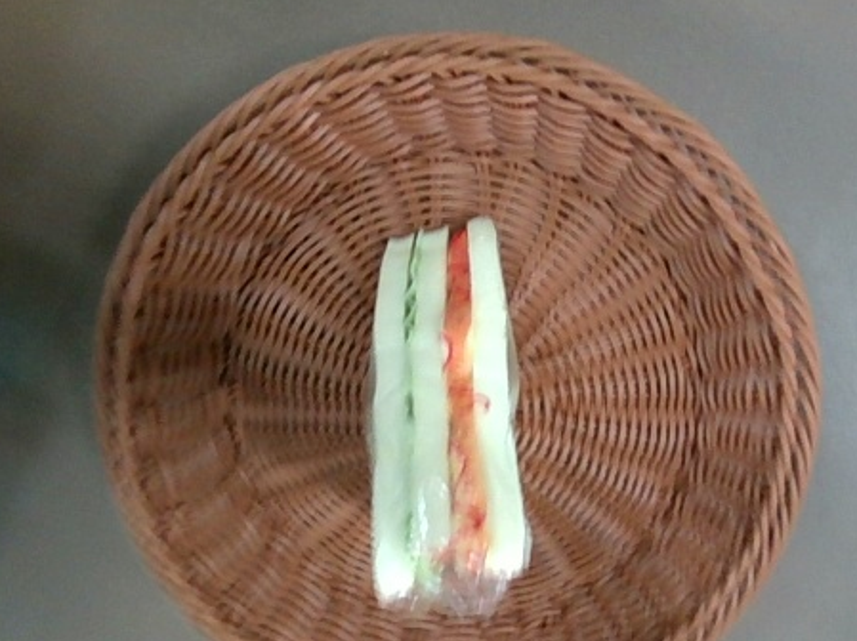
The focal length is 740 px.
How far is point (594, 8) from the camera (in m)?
0.311
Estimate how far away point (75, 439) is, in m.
0.361
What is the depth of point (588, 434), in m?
0.338
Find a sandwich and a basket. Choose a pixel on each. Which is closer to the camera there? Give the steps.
Sandwich: at (449, 416), depth ~ 25.5 cm
Basket: at (655, 428), depth ~ 34.0 cm
Compare the depths: 25.5 < 34.0
Closer: sandwich
